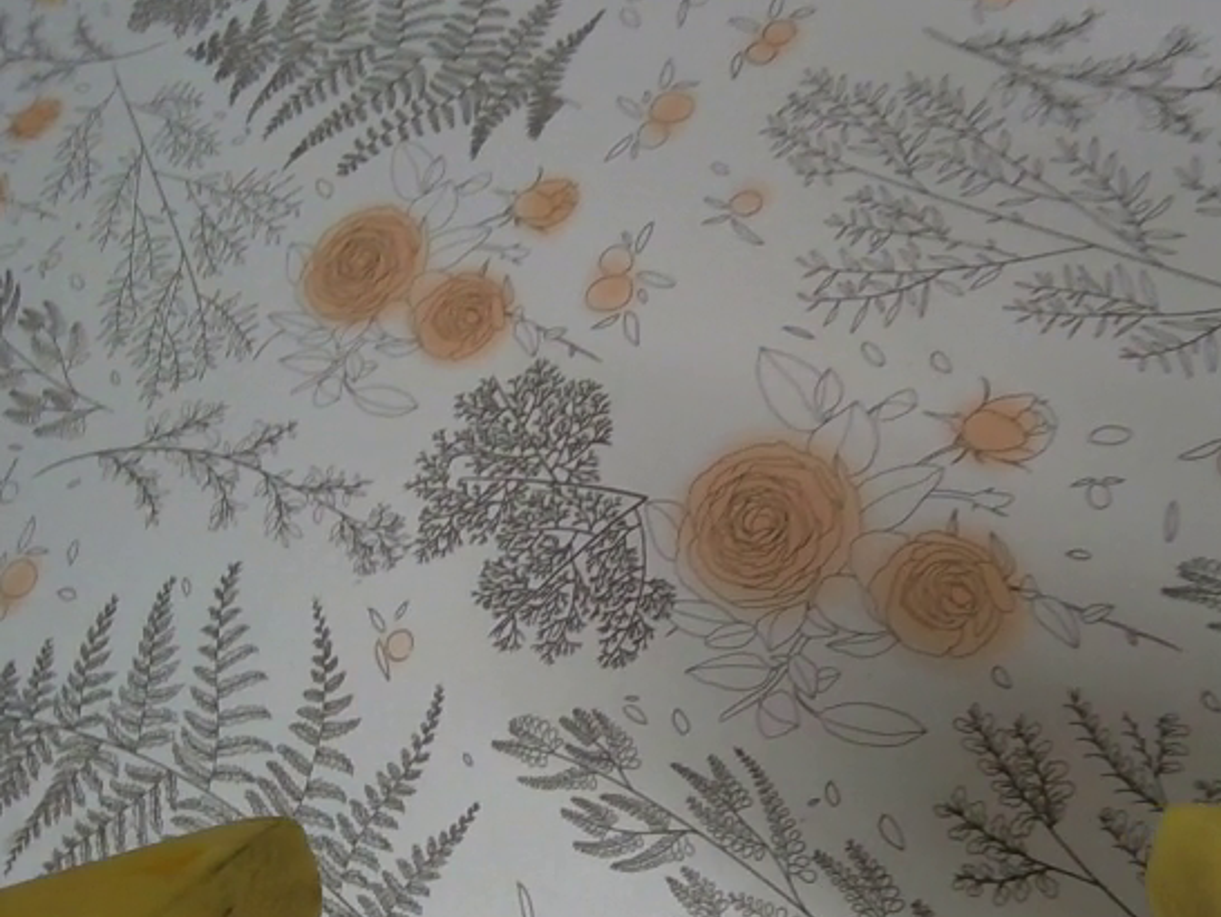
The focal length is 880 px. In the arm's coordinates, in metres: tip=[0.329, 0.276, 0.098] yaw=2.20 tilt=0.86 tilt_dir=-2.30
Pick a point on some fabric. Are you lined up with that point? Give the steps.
Fabric: at (707, 466)
Going straight down, the gripper lands at: (828, 867)
Error right in the picture ≈ -0.022 m
Error up in the picture ≈ 0.087 m
Picture right, in the arm's axes = (cos(yaw), sin(yaw)) = (cos(2.20), sin(2.20)) = (-0.589, 0.808)
Picture up, in the arm's axes = (-sin(yaw), cos(yaw)) = (-0.808, -0.589)
Move = error right · picture right + error up · picture up = -0.022 · (-0.589, 0.808) + 0.087 · (-0.808, -0.589) = (-0.057, -0.069) m
New position = tip + move = (0.329, 0.276) + (-0.057, -0.069) = (0.272, 0.207) m
Distance to move = √((-0.057)² + (-0.069)²) = 0.089 m
Lined up (within 0.02 m)? 0.089 ≥ 0.02, so no
